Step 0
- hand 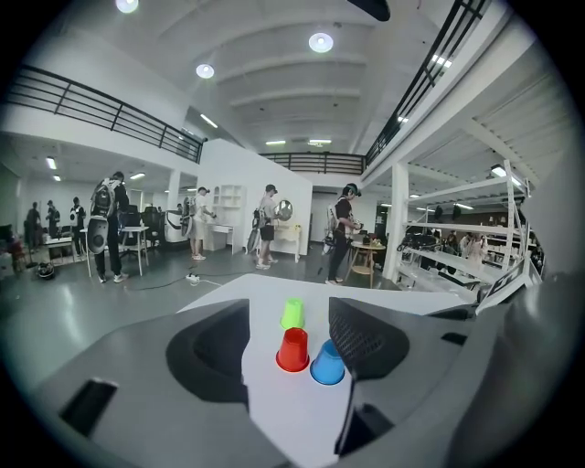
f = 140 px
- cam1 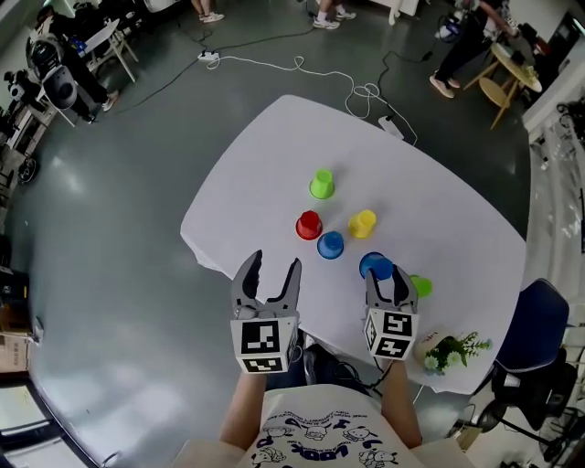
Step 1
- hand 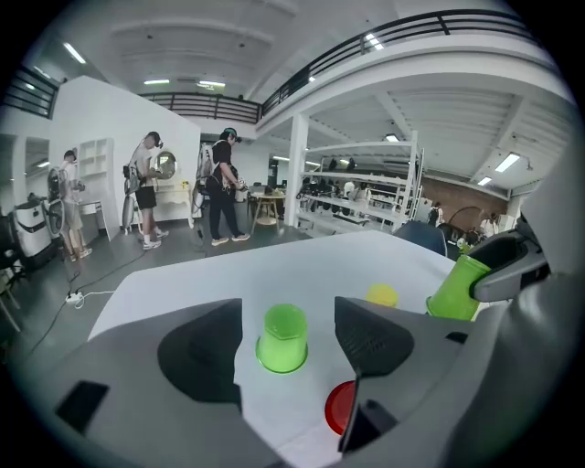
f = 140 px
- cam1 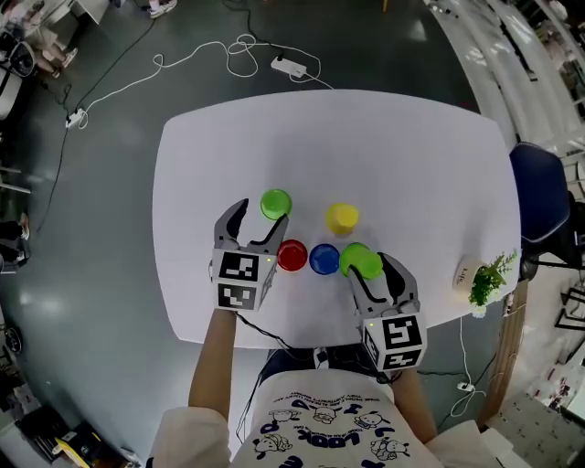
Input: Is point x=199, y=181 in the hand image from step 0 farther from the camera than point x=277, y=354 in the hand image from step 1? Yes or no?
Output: yes
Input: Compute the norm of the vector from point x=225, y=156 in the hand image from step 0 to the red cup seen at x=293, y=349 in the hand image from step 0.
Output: around 15.8 ft
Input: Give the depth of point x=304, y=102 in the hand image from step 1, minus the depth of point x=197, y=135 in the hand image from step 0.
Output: -10.2 ft
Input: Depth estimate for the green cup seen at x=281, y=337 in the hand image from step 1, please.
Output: around 0.4 ft
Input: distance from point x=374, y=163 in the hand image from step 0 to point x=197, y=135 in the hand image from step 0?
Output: around 25.0 ft
